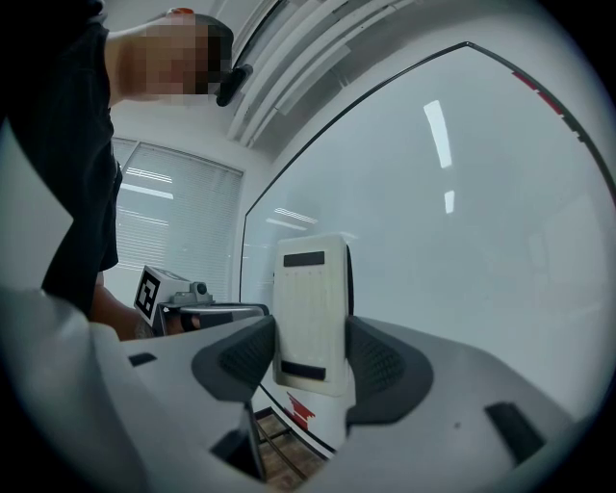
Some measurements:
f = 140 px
measured depth of point column 246, row 232 (centimeters) = 82.1
white eraser visible = Y
